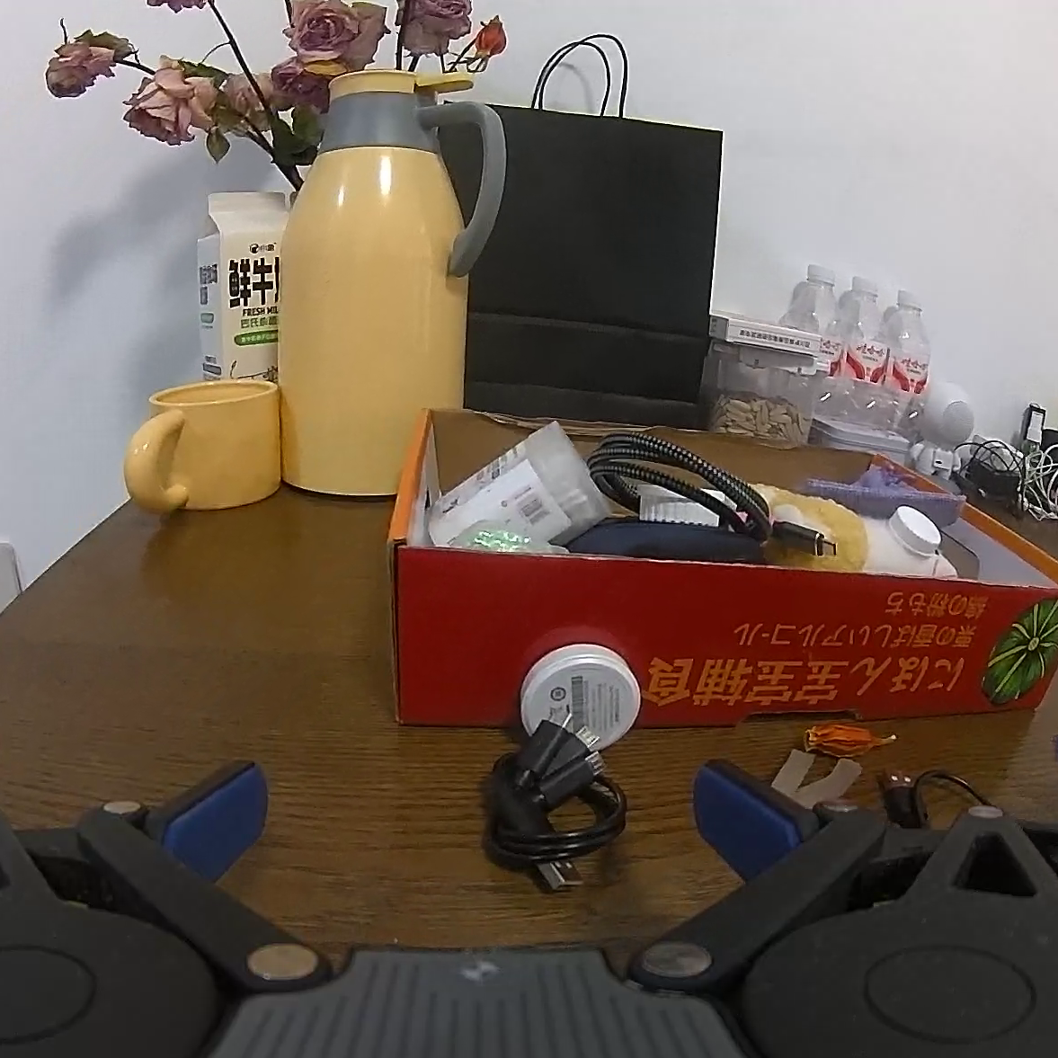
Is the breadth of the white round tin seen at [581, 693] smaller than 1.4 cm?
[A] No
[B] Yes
A
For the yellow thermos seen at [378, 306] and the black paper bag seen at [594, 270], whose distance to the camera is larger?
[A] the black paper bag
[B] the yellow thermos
A
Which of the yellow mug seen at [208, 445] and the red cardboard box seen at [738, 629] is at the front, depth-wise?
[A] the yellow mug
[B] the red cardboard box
B
